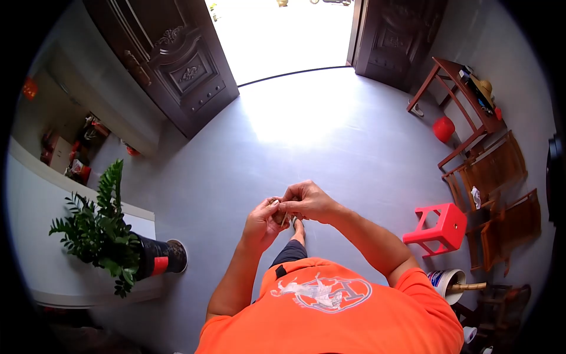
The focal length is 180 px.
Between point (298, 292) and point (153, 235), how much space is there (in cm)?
180.8

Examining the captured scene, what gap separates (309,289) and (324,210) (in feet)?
0.55

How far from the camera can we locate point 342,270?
0.41 metres

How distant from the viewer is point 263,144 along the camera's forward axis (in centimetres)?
187.2

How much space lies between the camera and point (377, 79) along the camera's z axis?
73.83 inches

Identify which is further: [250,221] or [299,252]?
[299,252]

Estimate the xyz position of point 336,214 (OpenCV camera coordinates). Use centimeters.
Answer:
(10.8, 7.1, 36.5)

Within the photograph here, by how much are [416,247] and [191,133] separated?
2580 millimetres

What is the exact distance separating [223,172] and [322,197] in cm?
144.4

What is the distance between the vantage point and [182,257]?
1.31m

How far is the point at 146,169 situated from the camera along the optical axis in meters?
1.65

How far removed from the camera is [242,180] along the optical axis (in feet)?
5.26

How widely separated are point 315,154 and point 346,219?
134.3 cm

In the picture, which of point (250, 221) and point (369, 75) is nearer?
point (250, 221)

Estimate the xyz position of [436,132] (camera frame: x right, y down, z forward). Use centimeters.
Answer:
(181.2, -56.5, 154.4)

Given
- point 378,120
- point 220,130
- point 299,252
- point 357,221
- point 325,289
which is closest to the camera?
point 325,289

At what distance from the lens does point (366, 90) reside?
1.68 meters

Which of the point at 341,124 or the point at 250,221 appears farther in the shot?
the point at 341,124

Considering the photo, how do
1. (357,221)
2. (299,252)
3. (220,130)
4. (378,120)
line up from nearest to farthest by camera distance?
(357,221) < (299,252) < (378,120) < (220,130)

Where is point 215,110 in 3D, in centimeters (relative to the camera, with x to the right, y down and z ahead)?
(-76.9, -76.8, 180.0)

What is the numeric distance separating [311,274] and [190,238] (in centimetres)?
141.9

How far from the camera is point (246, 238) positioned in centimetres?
38.4

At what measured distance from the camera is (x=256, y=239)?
1.272 ft
